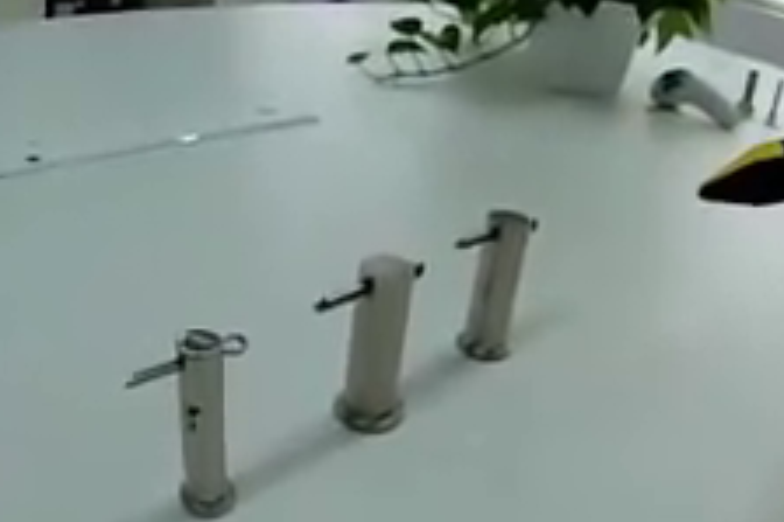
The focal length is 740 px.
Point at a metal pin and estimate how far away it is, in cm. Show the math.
Location: (505, 232)
Opposite edges: (472, 355), (503, 211)
Apparent size = √((503 - 472)² + (355 - 211)²) = 147 px
Physical size ≈ 6.7 cm
Depth = focal length × physical size / apparent size = 740 × 6.7 / 147 = 33.7 cm
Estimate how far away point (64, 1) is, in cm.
337.6
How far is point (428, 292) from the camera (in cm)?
37.7
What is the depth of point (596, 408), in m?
0.308
